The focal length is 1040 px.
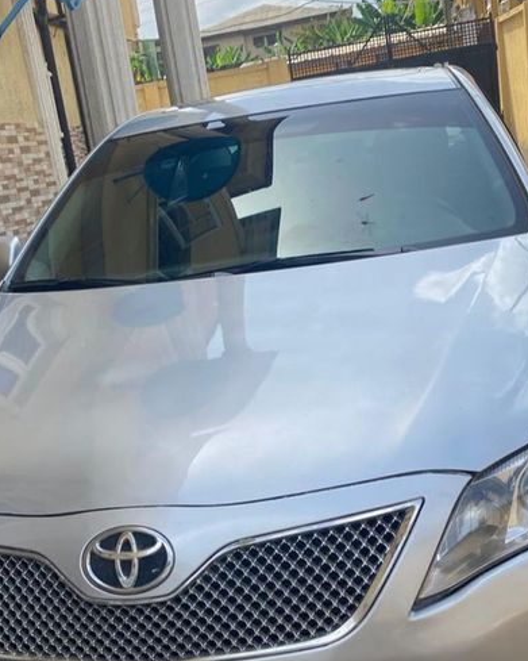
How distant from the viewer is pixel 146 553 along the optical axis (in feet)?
6.31

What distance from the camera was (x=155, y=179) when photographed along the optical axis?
3627mm

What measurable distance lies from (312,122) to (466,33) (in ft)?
74.3

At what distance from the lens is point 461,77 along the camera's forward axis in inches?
156

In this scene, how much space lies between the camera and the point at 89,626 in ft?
6.39

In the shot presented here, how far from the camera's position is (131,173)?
147 inches

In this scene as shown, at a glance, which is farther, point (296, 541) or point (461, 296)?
point (461, 296)

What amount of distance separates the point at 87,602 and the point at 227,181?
1822 mm

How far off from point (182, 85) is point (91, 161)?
699 cm

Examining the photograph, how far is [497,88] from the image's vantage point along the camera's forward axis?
23351mm

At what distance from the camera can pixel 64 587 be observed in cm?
198

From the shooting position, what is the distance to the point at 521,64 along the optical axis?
18.4 meters

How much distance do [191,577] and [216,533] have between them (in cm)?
10

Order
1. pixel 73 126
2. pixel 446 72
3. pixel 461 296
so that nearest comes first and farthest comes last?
1. pixel 461 296
2. pixel 446 72
3. pixel 73 126

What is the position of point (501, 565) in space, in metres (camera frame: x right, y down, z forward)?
(0.44, 0.44, 1.91)

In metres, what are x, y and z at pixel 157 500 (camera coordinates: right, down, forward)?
(-0.21, 0.33, 1.98)

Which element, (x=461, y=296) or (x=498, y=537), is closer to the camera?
(x=498, y=537)

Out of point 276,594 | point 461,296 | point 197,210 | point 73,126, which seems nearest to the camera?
point 276,594

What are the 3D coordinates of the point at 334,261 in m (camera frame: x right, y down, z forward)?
(0.20, -0.19, 2.95)

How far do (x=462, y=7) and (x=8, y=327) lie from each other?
54.4m

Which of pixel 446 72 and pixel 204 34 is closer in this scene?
pixel 446 72

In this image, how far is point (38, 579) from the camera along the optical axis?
6.58 ft

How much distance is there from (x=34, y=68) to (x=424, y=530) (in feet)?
23.8
